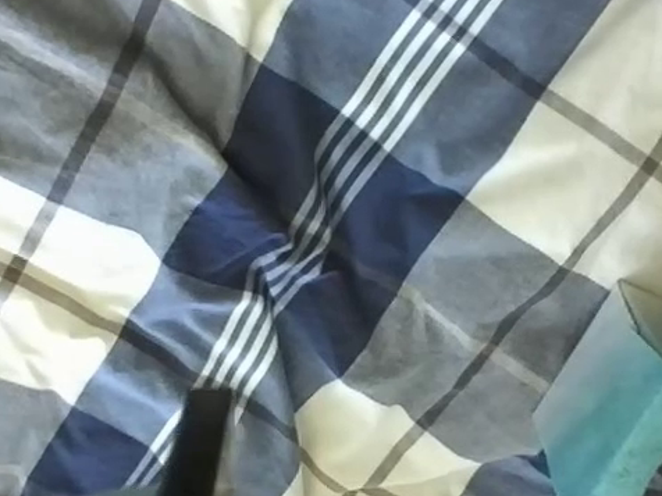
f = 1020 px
The range from the camera to the spot at pixel <502, 307> is 65.7 cm.
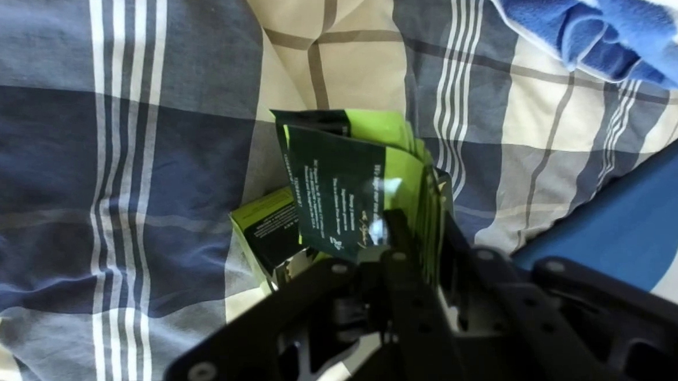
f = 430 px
The range from the camera to the spot at pixel <212, 303> is 33.3 cm.
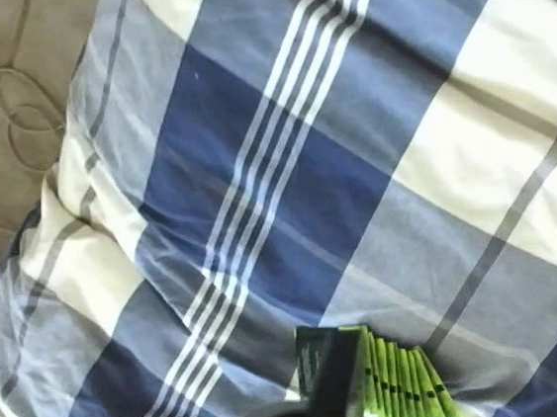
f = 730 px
The range from the camera to the spot at pixel <501, 90> is 40.8 cm.
